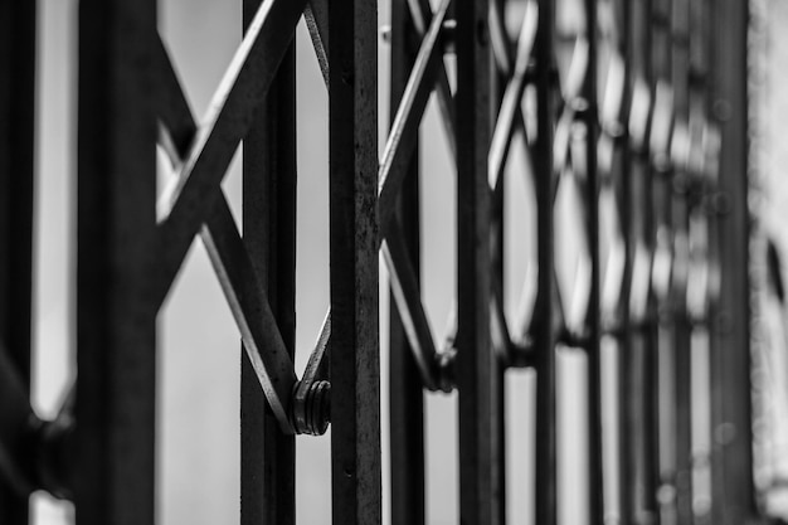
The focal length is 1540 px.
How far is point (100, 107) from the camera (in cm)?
49.7
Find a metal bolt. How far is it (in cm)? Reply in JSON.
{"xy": [312, 409], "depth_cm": 63.7}
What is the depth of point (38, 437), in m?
0.511
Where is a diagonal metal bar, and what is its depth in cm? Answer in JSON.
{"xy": [233, 263], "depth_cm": 58.4}
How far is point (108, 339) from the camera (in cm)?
49.7
